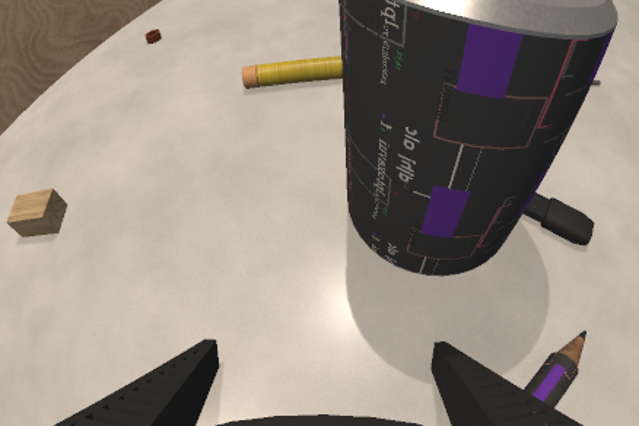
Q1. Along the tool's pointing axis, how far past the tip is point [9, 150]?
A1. 10.4 centimetres

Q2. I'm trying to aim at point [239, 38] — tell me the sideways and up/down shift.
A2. left 6.5 centimetres; up 15.8 centimetres

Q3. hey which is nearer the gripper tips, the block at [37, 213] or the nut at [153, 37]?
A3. the block

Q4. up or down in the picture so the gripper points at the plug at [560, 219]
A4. up

